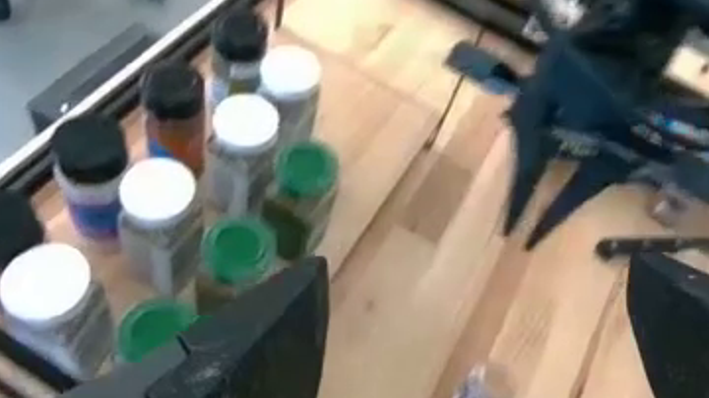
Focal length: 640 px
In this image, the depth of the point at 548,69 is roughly 33 centimetres.
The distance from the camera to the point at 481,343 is 56 centimetres.
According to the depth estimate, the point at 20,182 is 56 centimetres from the camera.
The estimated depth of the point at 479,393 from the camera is 48 centimetres.
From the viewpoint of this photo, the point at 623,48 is 31 centimetres away.
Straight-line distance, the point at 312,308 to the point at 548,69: 28 centimetres.
